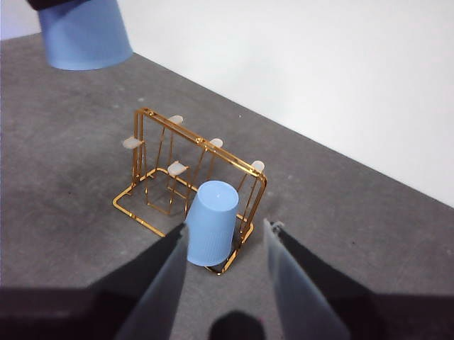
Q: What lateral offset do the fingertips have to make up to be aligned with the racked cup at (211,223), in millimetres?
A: Left by 28 millimetres.
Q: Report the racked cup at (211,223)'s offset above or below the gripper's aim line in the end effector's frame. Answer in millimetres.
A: Down by 142 millimetres.
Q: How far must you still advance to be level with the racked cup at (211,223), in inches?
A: About 9.9 inches.
